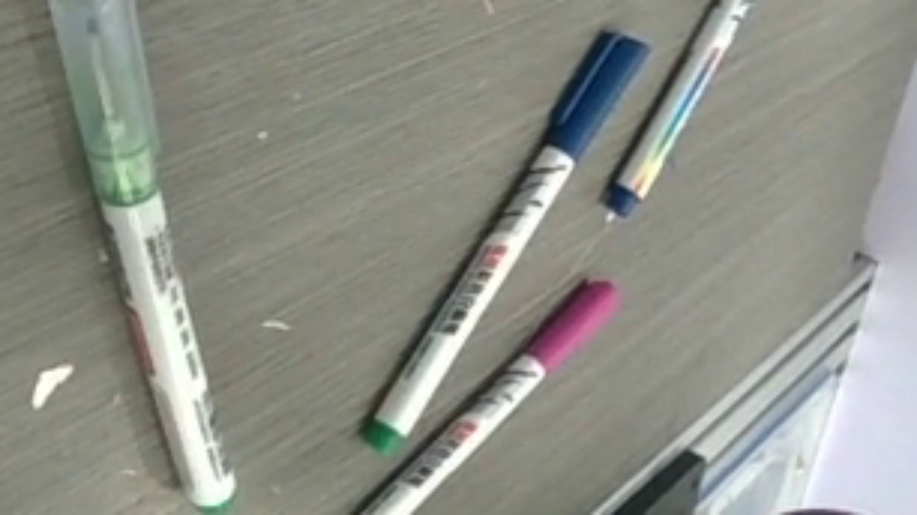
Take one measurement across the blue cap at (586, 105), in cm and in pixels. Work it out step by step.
True span ≈ 3.7 cm
Edges: (561, 148), (627, 38)
Span in pixels = sqrt((627 - 561)^2 + (148 - 38)^2) = 128 px
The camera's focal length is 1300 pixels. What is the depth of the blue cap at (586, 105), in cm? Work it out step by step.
Distance from the camera = focal length * true span / span in pixels = 1300 * 3.7 / 128 = 37.6 cm
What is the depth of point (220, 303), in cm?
28.7
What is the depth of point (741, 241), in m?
0.55
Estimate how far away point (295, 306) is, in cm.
31.1
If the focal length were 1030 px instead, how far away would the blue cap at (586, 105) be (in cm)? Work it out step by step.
Distance from the camera = focal length * true span / span in pixels = 1030 * 3.7 / 128 = 29.8 cm
